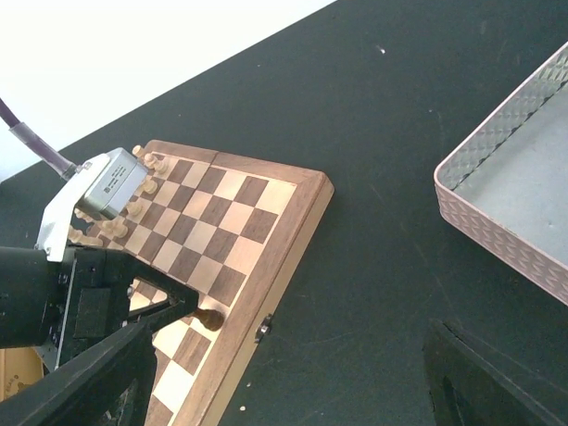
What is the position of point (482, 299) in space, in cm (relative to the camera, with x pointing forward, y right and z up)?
(24.6, 13.5, -5.9)

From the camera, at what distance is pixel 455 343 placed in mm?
77

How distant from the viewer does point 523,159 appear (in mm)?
277

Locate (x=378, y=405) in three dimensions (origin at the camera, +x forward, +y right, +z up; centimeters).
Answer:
(24.3, 6.4, -13.0)

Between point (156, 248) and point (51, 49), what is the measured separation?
1.342 feet

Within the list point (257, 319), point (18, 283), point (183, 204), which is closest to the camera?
point (18, 283)

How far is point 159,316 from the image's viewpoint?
24.9cm

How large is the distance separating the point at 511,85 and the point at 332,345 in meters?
0.268

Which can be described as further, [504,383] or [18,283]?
[18,283]

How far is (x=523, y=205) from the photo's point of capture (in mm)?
262

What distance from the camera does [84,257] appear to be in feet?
0.629

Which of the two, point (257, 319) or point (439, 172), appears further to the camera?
point (257, 319)

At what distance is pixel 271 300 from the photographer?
306mm

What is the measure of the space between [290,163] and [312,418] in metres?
0.239

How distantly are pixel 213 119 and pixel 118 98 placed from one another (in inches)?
10.33

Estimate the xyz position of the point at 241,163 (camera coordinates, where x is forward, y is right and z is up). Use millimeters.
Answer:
(385, -45, 52)

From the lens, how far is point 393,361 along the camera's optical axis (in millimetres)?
252

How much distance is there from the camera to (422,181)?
0.309 meters

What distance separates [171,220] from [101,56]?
1.176 ft

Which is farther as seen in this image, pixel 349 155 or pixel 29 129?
pixel 349 155

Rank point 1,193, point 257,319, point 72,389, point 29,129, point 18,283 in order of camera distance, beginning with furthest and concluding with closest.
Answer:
point 1,193 → point 257,319 → point 29,129 → point 18,283 → point 72,389

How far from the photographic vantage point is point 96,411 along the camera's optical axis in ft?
0.222

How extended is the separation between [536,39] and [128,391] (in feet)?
1.334
